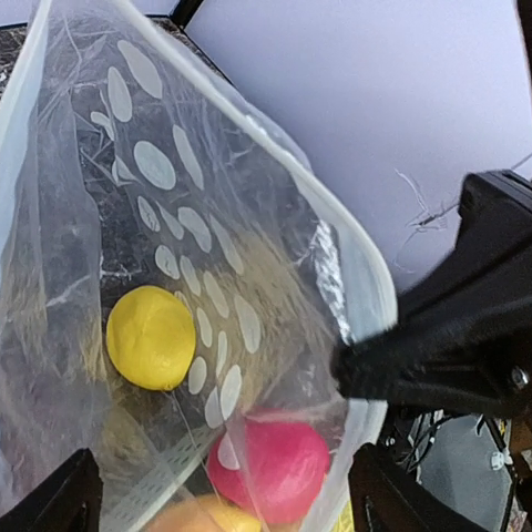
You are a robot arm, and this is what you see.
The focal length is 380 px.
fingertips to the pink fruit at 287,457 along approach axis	7.4 cm.
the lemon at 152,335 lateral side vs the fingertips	Left.
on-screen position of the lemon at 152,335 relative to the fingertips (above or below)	Above.
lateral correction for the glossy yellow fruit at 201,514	Left.
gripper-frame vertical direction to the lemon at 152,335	Down.
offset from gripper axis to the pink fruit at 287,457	Right: 3.7 cm / down: 9.3 cm.
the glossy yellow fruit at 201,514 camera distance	19.5 cm.
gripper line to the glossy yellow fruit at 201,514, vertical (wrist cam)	Down: 12.8 cm.
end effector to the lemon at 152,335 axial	16.6 cm.
